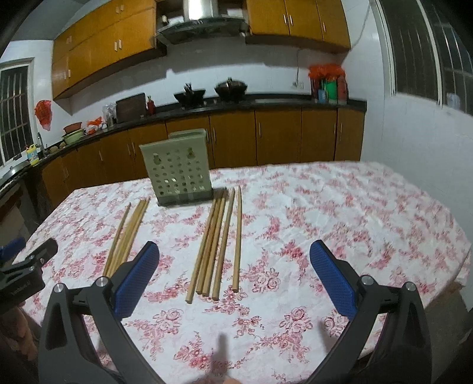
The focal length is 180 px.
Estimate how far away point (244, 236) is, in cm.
29.3
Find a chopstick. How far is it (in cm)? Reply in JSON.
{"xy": [217, 281], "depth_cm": 21.9}
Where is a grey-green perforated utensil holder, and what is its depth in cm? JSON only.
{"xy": [176, 163], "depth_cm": 34.8}
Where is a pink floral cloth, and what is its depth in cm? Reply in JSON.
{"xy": [273, 331], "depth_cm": 15.3}
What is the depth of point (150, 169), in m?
0.348
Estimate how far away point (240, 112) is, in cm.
140.9
